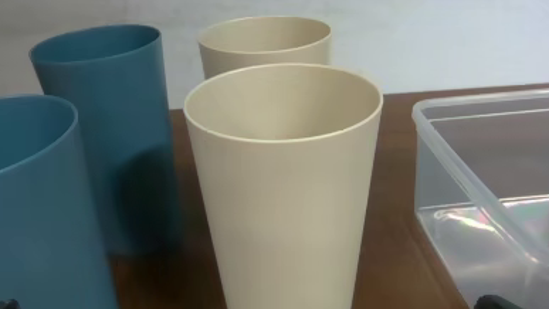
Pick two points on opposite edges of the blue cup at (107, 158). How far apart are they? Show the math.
Physical size ≈ 17.6 cm
Edge pixels: (93, 29), (118, 253)
Apparent size = √((118 - 93)² + (253 - 29)²) = 225 px
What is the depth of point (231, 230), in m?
0.210
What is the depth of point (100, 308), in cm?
23.6
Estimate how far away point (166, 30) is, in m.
0.580
